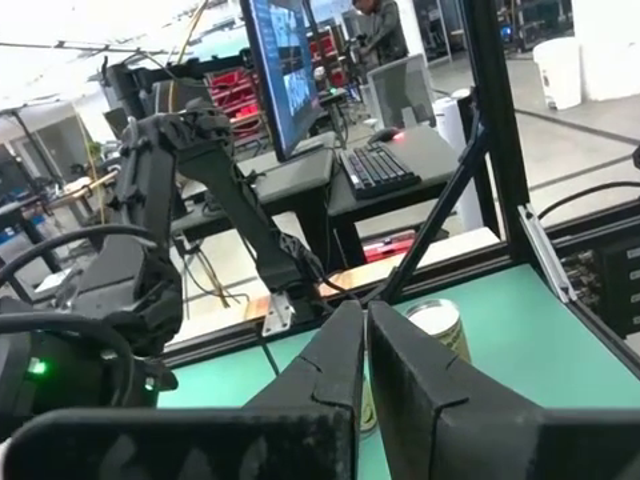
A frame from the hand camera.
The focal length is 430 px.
The camera is separated from the surface at (414, 364) by 0.07 meters.
From the viewpoint of this photo, the surface at (146, 267) is 0.33 meters away.
The depth of the surface at (571, 48) is 3.80 meters.
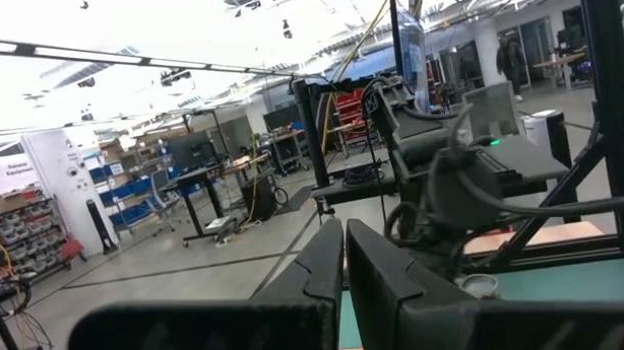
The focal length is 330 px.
The camera is separated from the surface at (110, 145) by 5.34 meters.
From the viewpoint of this photo, the surface at (567, 288) is 0.55 meters away.
The depth of the surface at (435, 278) is 0.07 meters.
